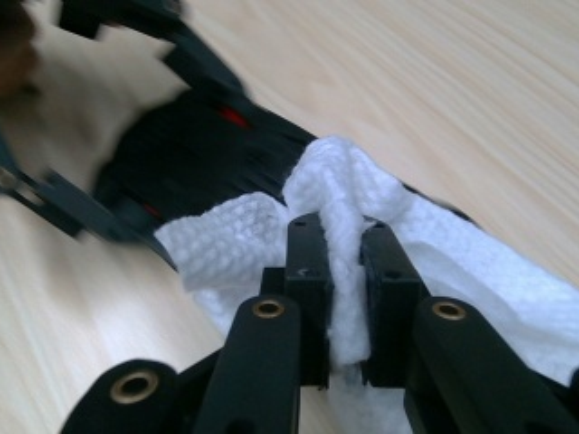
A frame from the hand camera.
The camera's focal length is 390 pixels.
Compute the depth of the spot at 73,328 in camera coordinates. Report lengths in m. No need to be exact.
0.14 metres, roughly.
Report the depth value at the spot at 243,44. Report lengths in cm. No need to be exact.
I'd estimate 23 centimetres.
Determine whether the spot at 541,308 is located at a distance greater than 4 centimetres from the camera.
Yes.
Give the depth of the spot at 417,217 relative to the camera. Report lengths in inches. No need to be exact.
Looks like 5 inches.
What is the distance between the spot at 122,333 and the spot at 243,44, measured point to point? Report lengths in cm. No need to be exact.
About 17 centimetres.
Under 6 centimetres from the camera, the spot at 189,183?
No.
